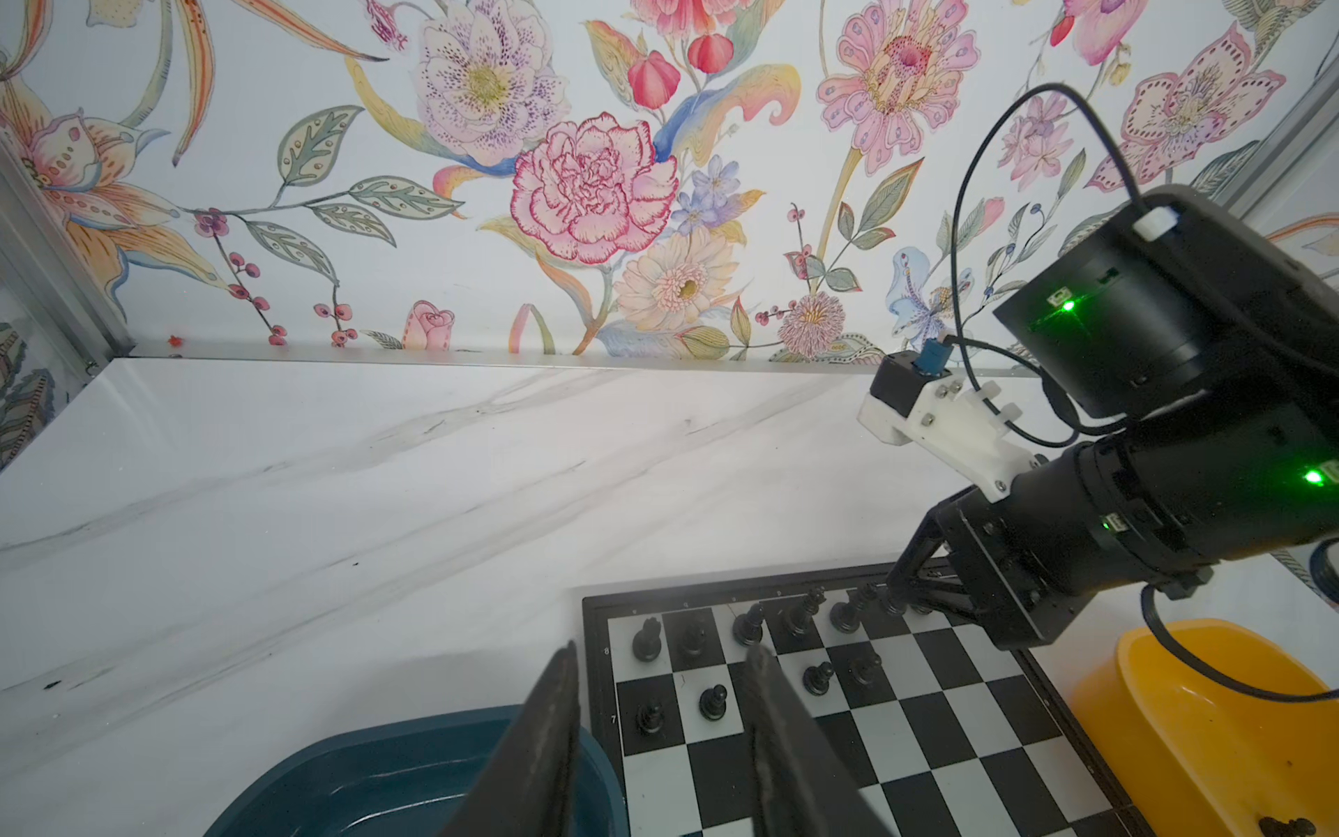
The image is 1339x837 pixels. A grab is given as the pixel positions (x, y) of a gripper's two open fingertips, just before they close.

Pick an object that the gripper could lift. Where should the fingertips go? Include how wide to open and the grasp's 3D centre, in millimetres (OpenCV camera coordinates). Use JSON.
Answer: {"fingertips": [[771, 580], [832, 656]], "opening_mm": 57, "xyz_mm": [93, 133, 319]}

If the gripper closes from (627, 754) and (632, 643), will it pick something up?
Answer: No

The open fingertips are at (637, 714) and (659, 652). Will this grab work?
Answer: No

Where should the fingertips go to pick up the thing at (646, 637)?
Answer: [[637, 677], [652, 613]]

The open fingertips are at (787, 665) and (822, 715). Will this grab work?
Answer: No

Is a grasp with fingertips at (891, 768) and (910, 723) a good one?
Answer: No

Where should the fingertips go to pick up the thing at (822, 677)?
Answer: [[799, 656], [834, 704]]

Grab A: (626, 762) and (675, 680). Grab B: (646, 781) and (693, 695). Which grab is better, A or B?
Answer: A

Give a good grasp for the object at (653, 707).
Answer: [[630, 738], [666, 693]]

